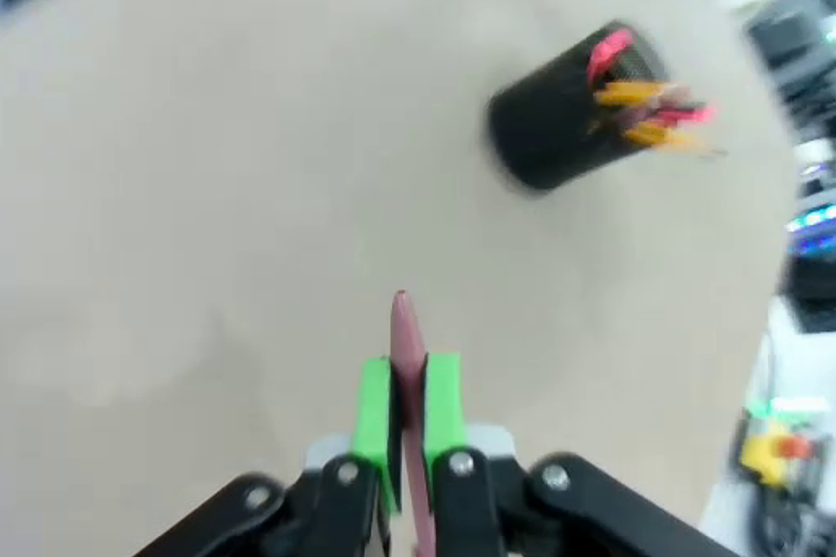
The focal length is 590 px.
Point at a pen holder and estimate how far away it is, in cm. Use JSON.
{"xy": [551, 128], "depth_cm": 35.2}
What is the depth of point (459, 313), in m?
0.352
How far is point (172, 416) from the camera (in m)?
0.253
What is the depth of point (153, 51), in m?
0.284
